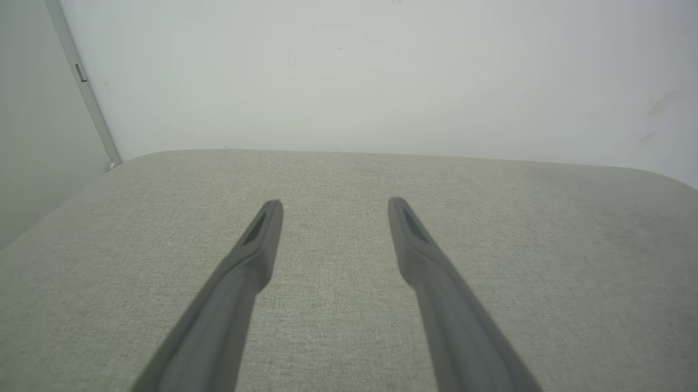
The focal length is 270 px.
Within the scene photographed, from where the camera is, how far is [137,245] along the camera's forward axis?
266 mm

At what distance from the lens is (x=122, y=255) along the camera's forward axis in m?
0.255

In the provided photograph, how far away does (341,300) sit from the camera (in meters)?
0.225

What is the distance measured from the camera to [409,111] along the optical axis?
0.629 meters

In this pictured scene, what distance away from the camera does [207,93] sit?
599mm

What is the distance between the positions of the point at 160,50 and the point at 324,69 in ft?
1.135

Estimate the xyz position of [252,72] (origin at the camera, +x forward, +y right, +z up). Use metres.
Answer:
(0.576, -0.205, 0.249)

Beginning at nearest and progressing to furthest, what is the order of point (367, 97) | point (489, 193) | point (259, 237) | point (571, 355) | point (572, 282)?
1. point (259, 237)
2. point (571, 355)
3. point (572, 282)
4. point (489, 193)
5. point (367, 97)

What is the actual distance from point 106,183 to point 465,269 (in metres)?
0.489

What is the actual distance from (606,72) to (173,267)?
899 mm

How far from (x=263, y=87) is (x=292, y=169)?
27.9 centimetres

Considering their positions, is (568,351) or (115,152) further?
(115,152)

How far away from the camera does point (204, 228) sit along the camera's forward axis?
0.289 metres

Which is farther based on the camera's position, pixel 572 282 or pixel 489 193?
pixel 489 193

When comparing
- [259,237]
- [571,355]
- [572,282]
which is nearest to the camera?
[259,237]

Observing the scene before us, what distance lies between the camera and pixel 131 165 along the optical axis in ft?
1.429

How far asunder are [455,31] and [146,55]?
646mm

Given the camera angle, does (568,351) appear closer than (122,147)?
Yes

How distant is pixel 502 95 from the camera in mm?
614

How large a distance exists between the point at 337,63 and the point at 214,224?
42.9 centimetres

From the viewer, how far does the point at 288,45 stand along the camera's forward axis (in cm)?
55.1

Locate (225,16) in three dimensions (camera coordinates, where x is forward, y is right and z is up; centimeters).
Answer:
(51.8, -24.0, 33.7)

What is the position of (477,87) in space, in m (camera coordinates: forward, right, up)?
(0.603, 0.293, 0.226)
